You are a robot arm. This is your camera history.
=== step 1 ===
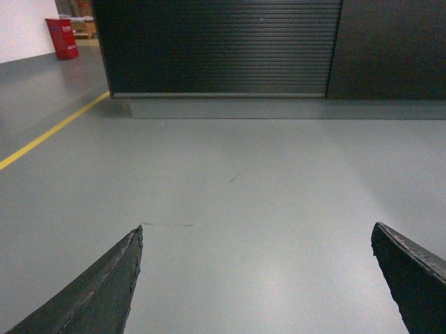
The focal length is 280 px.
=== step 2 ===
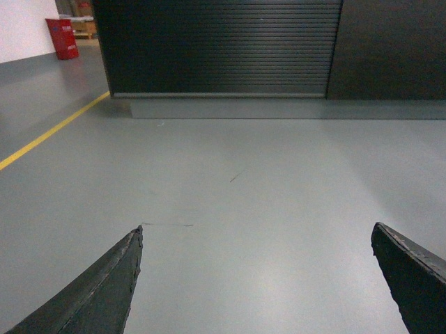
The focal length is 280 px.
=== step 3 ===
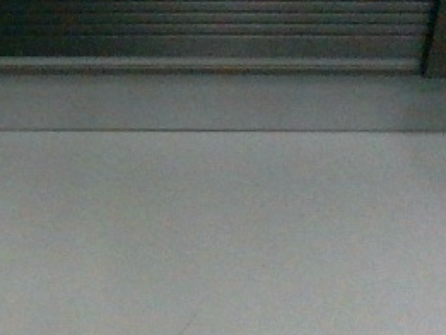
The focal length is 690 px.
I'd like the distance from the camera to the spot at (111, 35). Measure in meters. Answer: 1.37 m
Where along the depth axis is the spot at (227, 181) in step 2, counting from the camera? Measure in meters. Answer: 1.21 m
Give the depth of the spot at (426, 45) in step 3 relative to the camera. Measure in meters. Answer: 1.43 m
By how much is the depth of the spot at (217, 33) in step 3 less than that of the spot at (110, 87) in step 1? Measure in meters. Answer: 0.31 m
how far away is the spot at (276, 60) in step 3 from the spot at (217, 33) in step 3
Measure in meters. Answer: 0.13 m
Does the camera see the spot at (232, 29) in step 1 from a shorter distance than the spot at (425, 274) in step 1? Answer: nope
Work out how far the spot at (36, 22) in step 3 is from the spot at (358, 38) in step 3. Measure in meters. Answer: 0.64 m
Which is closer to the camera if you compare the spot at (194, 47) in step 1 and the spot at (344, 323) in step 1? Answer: the spot at (344, 323) in step 1
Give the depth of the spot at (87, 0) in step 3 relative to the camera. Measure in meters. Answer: 1.33 m
